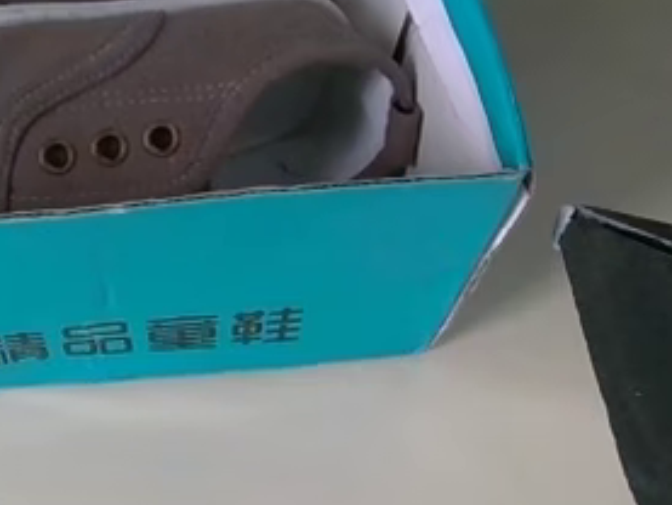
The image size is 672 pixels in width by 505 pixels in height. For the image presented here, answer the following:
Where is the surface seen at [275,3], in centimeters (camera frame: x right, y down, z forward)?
(-1.4, -5.8, 22.3)

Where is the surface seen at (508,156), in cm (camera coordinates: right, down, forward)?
(3.1, -1.8, 18.5)

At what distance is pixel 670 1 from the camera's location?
0.314m

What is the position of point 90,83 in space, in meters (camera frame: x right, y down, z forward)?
(-0.053, -0.036, 0.201)

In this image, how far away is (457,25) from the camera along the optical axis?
204mm

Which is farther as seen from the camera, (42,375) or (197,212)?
(42,375)

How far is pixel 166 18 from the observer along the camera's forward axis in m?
0.212

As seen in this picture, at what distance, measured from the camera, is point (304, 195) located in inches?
6.66

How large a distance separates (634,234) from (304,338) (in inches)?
5.24

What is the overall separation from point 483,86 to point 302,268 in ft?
0.166

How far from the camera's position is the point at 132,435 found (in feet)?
0.720

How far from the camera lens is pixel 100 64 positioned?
0.662 feet

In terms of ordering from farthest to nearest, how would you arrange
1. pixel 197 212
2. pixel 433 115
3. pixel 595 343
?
pixel 433 115 > pixel 197 212 > pixel 595 343

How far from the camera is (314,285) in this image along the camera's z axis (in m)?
0.200

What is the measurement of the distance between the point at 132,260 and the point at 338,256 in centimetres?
4.0

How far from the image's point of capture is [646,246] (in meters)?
0.093

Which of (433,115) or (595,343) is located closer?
(595,343)

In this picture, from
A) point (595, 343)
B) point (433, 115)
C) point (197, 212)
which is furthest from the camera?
point (433, 115)

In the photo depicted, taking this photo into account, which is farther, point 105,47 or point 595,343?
point 105,47

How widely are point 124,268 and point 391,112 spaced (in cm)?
7.7

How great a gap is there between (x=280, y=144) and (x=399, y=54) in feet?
0.122

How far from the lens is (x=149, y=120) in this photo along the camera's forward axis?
8.00 inches
